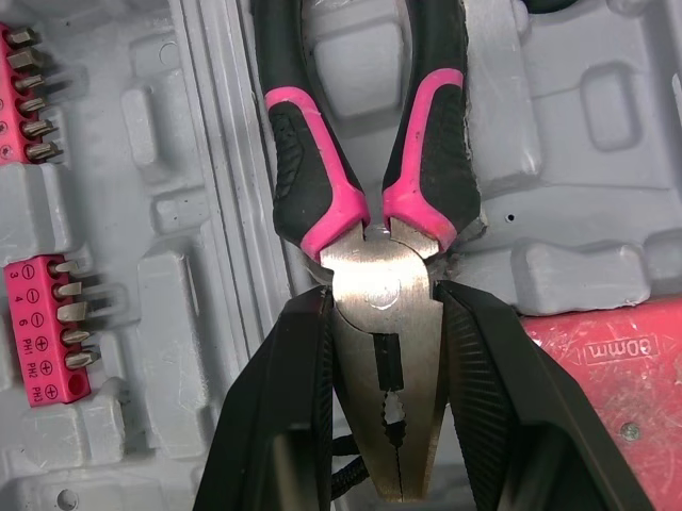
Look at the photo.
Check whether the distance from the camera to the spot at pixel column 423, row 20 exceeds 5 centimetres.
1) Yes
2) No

1) Yes

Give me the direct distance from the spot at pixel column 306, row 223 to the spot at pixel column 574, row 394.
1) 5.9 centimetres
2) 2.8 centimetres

1) 5.9 centimetres

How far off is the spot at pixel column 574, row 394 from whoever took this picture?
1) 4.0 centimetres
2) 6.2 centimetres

2) 6.2 centimetres

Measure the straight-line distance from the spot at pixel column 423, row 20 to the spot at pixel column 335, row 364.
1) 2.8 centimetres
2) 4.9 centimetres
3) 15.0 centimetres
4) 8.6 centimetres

4) 8.6 centimetres

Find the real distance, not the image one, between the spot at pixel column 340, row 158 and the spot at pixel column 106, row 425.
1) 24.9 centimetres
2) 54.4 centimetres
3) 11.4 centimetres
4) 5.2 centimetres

3) 11.4 centimetres

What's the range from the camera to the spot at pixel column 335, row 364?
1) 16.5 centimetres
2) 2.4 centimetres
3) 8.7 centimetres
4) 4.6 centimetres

3) 8.7 centimetres

